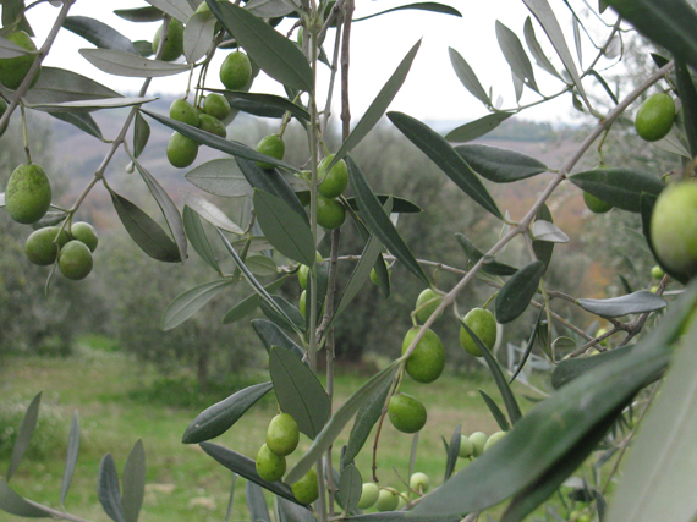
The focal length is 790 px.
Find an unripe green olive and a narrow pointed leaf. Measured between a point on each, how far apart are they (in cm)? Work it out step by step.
Unripe green olive: pixel (686, 226), depth ≈ 17.1 cm
Narrow pointed leaf: pixel (542, 437), depth ≈ 16.5 cm
Offset across the image ≈ 5.5 cm
Depth offset = 17.1 − 16.5 = 0.6 cm
Total distance = √(offset across the image² + depth offset²) = √(5.5² + 0.6²) = 5.5 cm
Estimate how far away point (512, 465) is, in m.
0.165
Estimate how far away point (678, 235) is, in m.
0.172
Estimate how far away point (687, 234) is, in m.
0.171
